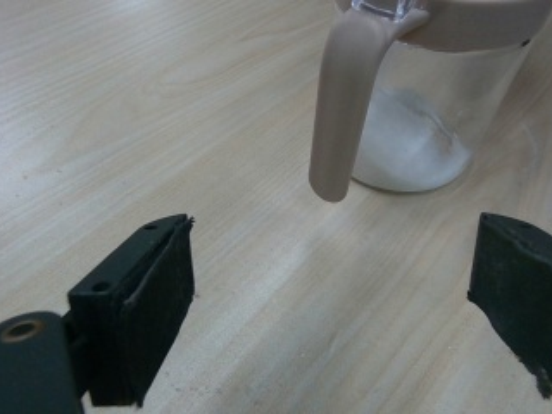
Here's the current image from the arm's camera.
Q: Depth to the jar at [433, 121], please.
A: About 15.1cm.
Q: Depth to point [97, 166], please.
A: About 19.7cm.
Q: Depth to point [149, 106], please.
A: About 22.6cm.
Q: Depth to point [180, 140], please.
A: About 20.8cm.
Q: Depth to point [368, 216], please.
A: About 17.3cm.
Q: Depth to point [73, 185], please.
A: About 18.9cm.
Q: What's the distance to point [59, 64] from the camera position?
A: Approximately 25.5cm.
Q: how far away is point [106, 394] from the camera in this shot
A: Around 7.1cm.
